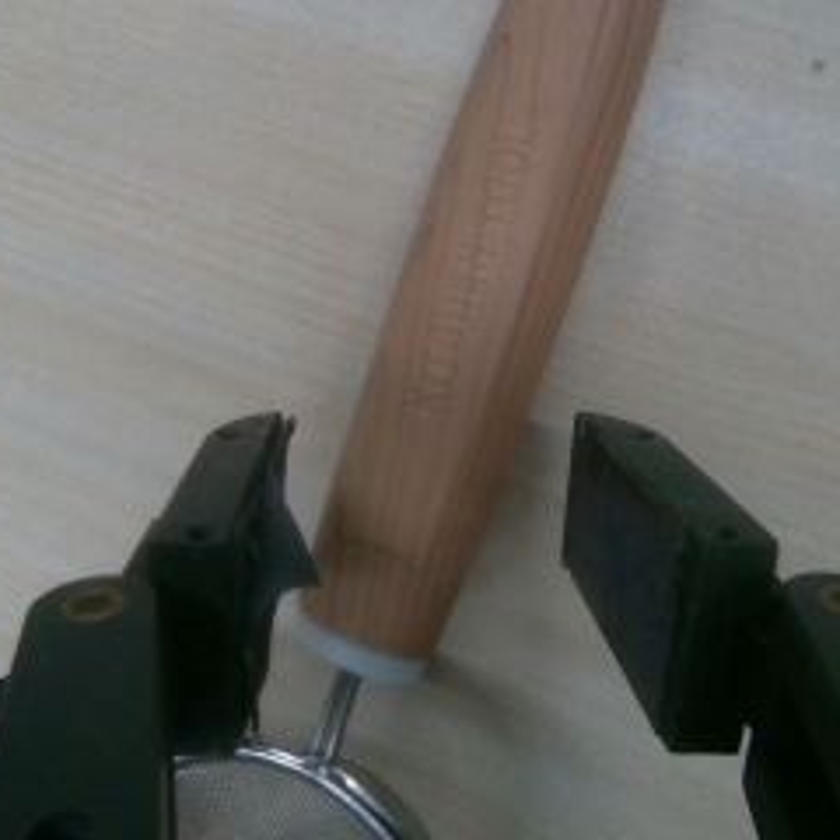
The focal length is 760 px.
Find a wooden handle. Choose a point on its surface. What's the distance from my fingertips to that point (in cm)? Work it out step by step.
Where the fingertips would meet: pixel (419, 463), depth ≈ 11.2 cm
Wooden handle: pixel (495, 299), depth ≈ 10.8 cm
Forward = object depth − fingertip depth = 10.8 − 11.2 = -0.4 cm
Right of the fingertips ≈ 1.0 cm
Down from the fingertips ≈ -2.4 cm
Distance = √(forward² + right² + down²) = √((-0.4)² + 1.0² + (-2.4)²) = 2.6 cm
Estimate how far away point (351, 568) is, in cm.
11.9
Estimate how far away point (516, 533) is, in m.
0.128
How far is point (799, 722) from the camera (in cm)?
6.3
